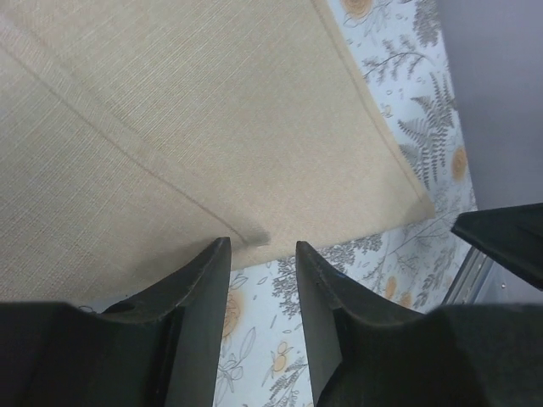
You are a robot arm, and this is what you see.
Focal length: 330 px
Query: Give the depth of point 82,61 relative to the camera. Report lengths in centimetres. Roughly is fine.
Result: 13 centimetres
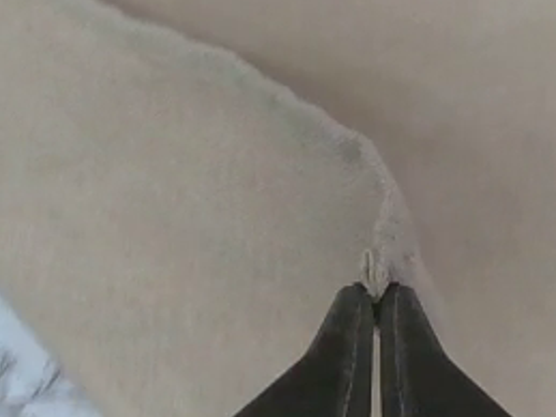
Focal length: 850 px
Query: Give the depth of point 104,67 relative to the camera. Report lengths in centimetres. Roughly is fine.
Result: 27 centimetres
